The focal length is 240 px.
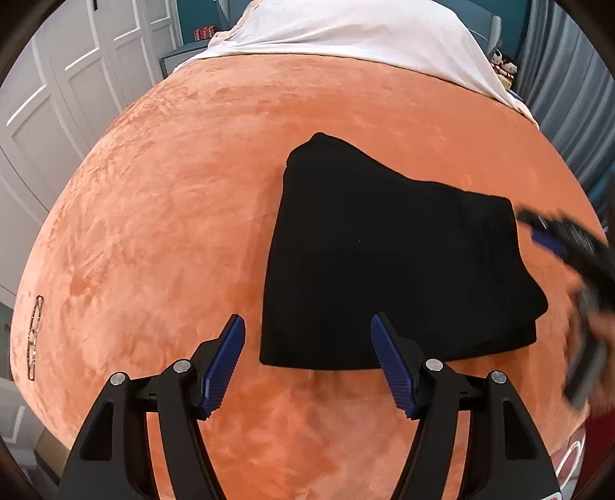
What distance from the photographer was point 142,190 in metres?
0.282

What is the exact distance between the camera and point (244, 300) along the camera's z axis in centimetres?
21.5

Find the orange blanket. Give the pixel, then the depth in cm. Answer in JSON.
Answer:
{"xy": [153, 230], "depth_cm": 25.0}

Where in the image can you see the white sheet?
(365, 34)

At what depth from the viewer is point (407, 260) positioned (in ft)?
0.721

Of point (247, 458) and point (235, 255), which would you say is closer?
point (247, 458)

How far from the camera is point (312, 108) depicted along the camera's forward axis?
394 millimetres

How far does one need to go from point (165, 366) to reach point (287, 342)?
121 mm

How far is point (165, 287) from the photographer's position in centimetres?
21.6

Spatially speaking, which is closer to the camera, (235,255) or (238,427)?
(238,427)

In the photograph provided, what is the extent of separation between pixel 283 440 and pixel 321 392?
0.056 metres

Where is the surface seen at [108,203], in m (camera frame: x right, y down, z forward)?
(-0.318, -0.089, 0.271)

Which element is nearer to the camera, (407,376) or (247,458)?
(407,376)

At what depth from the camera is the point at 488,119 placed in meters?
0.503

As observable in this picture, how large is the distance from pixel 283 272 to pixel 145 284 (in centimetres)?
15.9

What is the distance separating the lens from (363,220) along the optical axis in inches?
9.14

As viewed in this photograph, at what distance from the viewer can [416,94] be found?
0.491m

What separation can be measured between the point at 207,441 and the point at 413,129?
21.85 inches

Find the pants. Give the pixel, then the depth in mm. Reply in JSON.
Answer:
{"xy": [384, 262], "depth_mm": 217}

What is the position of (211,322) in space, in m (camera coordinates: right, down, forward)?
(-0.090, 0.058, 0.203)
